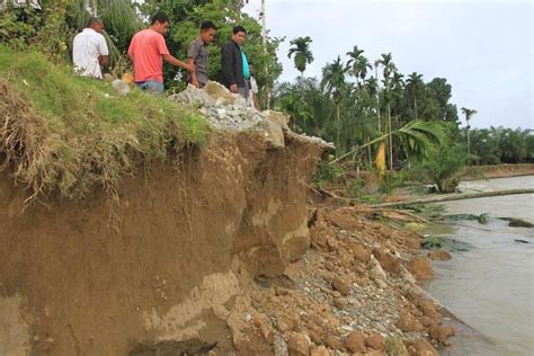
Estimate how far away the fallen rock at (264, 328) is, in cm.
474.6
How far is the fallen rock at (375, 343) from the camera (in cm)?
516.8
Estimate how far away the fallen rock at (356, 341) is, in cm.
505.1
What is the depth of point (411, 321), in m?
5.955
